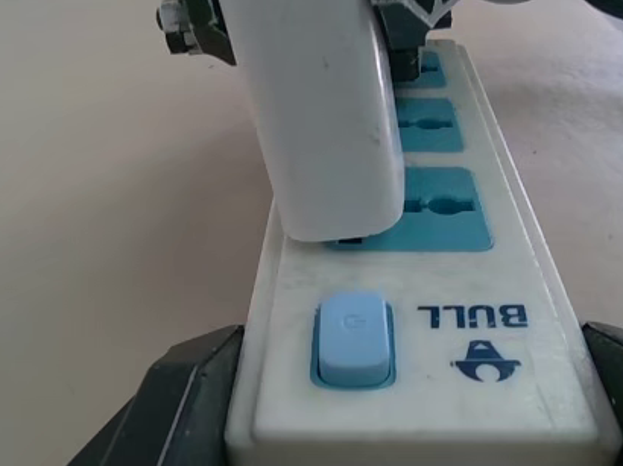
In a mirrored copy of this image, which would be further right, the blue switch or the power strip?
the blue switch
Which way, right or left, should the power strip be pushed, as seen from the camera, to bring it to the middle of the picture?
left
